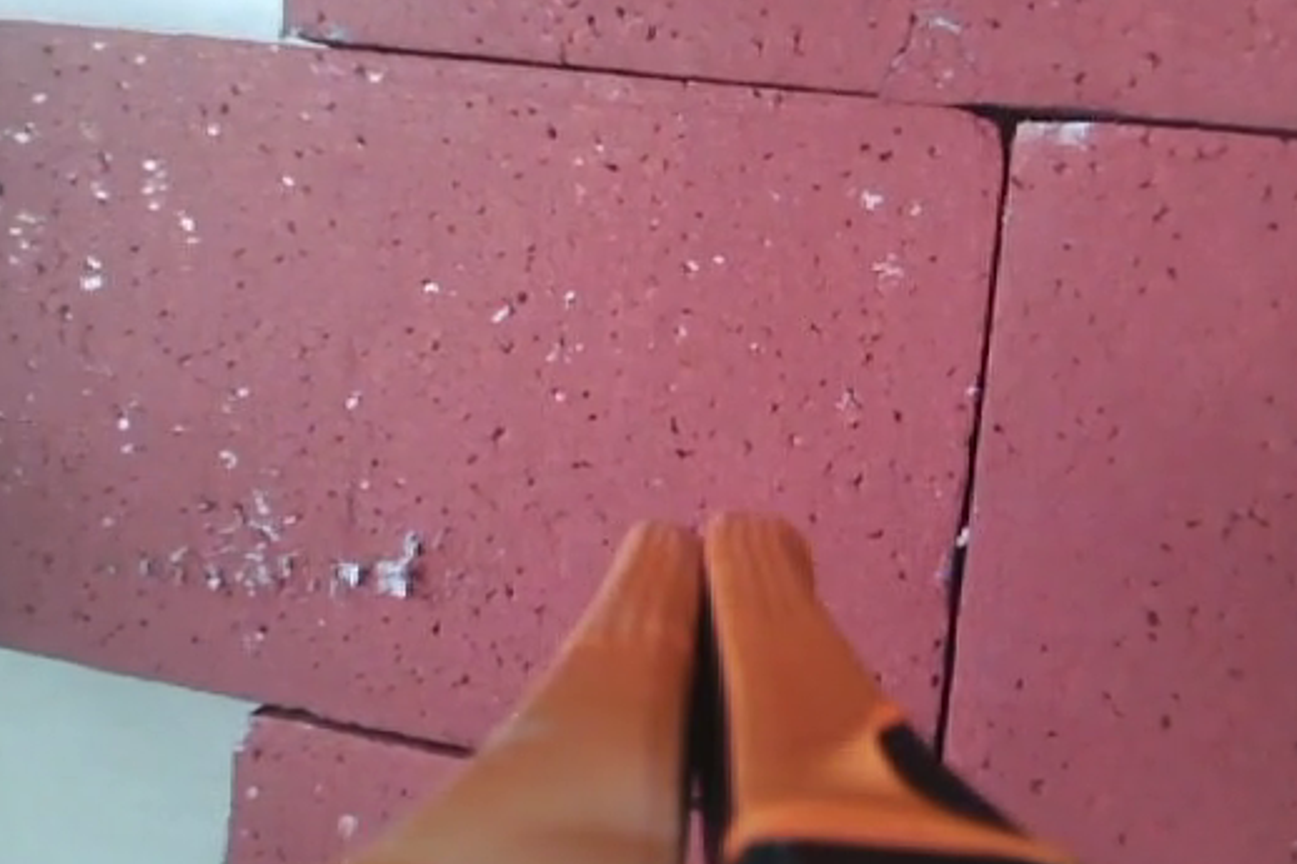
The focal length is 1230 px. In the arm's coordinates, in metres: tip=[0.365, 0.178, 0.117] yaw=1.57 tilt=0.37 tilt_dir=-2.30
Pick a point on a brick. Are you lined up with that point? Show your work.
Brick: pixel (1238, 637)
Going straight down, the gripper lands at: (845, 424)
Gap right in the picture ≈ 0.061 m
Gap up in the picture ≈ -0.027 m
Picture right, in the arm's axes = (cos(yaw), sin(yaw)) = (cos(1.57), sin(1.57)) = (0.001, 1.000)
Picture up, in the arm's axes = (-sin(yaw), cos(yaw)) = (-1.000, 0.001)
Move = gap right × picture right + gap up × picture up = 0.061 × (0.001, 1.000) + (-0.027) × (-1.000, 0.001) = (0.027, 0.061) m
Goal = tip + move = (0.365, 0.178) + (0.027, 0.061) = (0.392, 0.239) m
Distance to move = √(0.027² + 0.061²) = 0.067 m
Lined up (within 0.02 m)? 0.067 ≥ 0.02, so no
